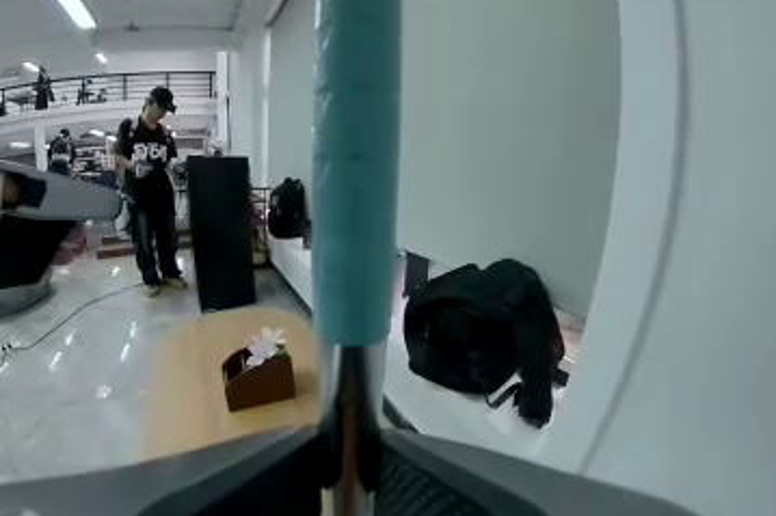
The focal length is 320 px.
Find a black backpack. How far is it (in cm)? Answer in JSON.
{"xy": [478, 327], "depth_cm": 74.8}
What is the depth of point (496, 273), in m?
0.77
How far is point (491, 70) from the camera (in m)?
0.82
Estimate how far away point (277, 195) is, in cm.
253.7
